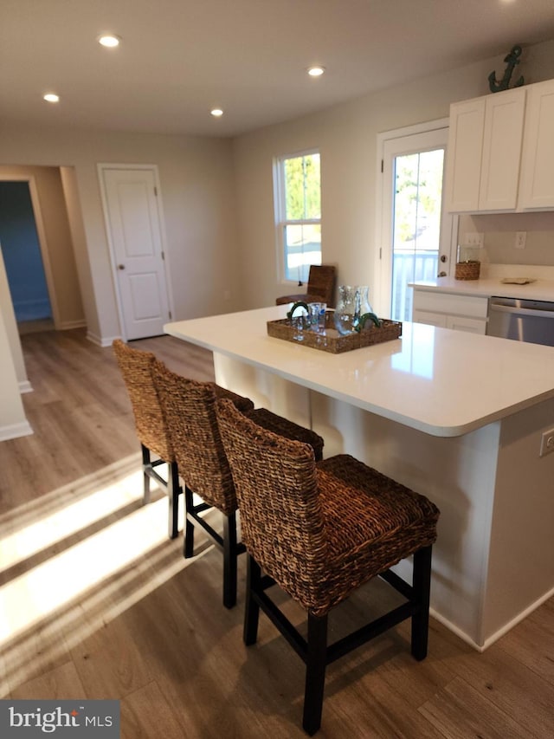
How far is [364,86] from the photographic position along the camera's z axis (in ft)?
14.0

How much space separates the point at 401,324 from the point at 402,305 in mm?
2776

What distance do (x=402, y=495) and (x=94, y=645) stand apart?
1.22 m

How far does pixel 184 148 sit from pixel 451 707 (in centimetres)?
656

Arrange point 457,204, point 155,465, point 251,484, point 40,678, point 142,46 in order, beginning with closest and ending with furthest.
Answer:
1. point 251,484
2. point 40,678
3. point 155,465
4. point 142,46
5. point 457,204

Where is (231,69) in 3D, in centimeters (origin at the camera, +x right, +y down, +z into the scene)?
(-35, -228, 366)

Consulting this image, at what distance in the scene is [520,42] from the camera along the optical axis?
10.7 ft

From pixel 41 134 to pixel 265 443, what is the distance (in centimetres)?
571

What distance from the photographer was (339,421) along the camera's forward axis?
2.01 metres

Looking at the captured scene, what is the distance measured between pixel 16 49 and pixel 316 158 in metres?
3.23

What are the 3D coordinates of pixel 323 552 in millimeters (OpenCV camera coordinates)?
(119, 468, 1232)

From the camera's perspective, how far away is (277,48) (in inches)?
128

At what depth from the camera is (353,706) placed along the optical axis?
57.5 inches

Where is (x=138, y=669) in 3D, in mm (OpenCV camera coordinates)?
(-466, 1010, 1623)

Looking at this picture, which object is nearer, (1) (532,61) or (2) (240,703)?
(2) (240,703)

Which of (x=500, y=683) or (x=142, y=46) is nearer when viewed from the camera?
(x=500, y=683)

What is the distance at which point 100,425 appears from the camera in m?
3.67

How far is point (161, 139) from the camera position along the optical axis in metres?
6.18

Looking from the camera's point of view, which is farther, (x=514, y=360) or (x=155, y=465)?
(x=155, y=465)

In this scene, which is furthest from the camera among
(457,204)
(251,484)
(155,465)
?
(457,204)

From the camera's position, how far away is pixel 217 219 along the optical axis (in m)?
6.89

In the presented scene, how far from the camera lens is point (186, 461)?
1871 mm

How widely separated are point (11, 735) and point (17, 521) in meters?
1.24
